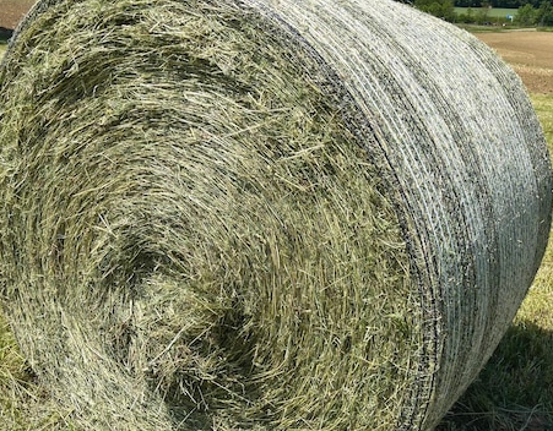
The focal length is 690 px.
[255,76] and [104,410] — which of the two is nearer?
[255,76]

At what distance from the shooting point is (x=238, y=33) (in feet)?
7.12

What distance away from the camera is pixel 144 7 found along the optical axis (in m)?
2.39

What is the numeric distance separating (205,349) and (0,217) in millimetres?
1261

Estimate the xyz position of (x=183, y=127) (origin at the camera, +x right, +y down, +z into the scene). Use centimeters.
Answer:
(-33, -31, 248)

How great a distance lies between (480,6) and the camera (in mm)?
71416

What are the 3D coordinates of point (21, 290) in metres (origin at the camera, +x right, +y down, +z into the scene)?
(-1.20, 0.36, 3.32)

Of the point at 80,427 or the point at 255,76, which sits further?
the point at 80,427

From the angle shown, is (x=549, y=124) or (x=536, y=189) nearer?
(x=536, y=189)

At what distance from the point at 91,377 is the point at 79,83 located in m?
1.32

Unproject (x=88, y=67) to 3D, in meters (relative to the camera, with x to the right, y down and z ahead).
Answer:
(-0.70, -0.55, 2.65)

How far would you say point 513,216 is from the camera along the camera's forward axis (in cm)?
252

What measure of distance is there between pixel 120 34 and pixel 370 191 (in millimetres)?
1107

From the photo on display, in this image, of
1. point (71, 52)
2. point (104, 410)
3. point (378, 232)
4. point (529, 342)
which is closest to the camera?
point (378, 232)

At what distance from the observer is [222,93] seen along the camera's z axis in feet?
7.59

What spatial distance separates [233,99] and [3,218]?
1.49 metres

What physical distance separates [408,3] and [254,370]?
2109 millimetres

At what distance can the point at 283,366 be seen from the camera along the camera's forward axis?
2.45 m

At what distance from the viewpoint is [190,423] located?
9.27 feet

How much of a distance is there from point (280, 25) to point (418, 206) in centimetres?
68

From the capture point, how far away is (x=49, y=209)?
3005mm

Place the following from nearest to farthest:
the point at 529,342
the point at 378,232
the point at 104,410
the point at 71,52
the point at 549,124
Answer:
the point at 378,232, the point at 71,52, the point at 104,410, the point at 529,342, the point at 549,124

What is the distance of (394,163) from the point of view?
1959mm
